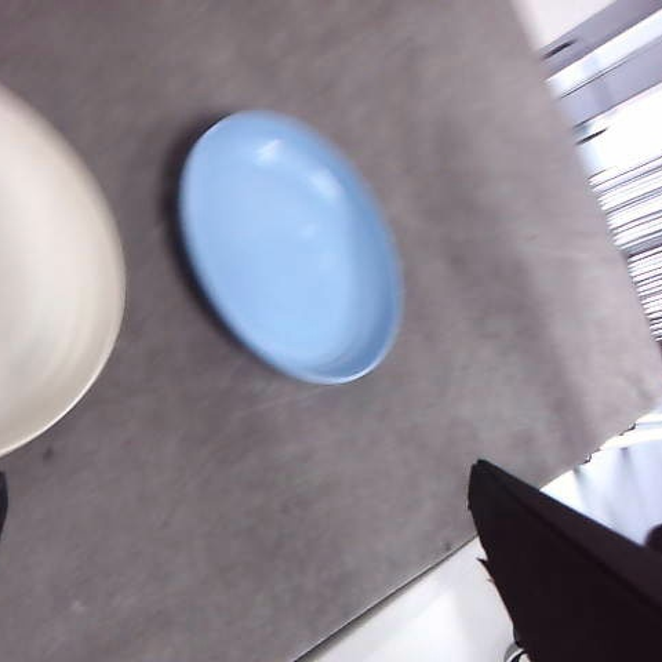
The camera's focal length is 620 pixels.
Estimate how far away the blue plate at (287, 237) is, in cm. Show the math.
True size: about 19.6 cm
Edges: (226, 119), (355, 377)
Apparent size = sqrt((355 - 226)^2 + (377 - 119)^2) = 288 px
Distance from the camera = focal length * true size / apparent size = 620 * 19.6 / 288 = 42.2 cm
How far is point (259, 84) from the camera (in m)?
0.503
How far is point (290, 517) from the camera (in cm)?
39.3
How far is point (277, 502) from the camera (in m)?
0.391
